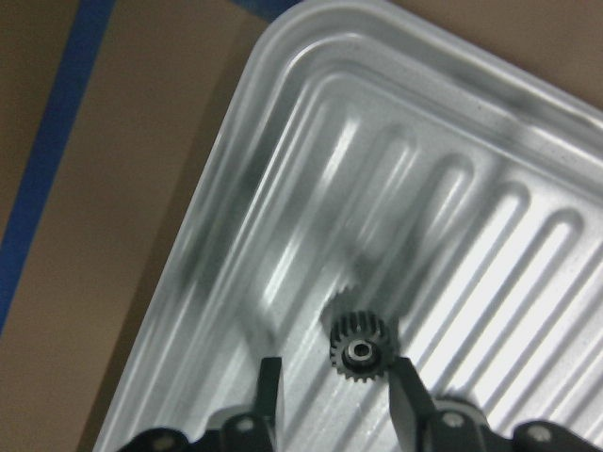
Move the jaws to point at the small black toothed bearing gear at (361,343): how far each way, in mm? Answer: right 8 / up 19
For this image, determine the depth of the small black toothed bearing gear at (361,343). Report lengths in mm. Leave out the unit. Answer: 148
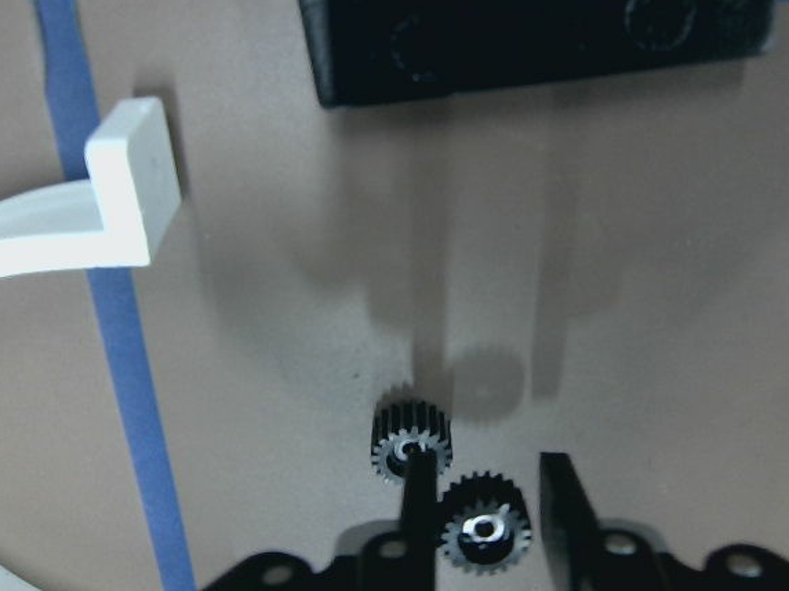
Move the jaws to point at the small black toothed bearing gear at (408,426): how far each way, in mm? Answer: left 20 / up 14
For this image, determine the depth of the small black toothed bearing gear at (408,426). Report lengths in mm. Leave out the unit. Answer: 167
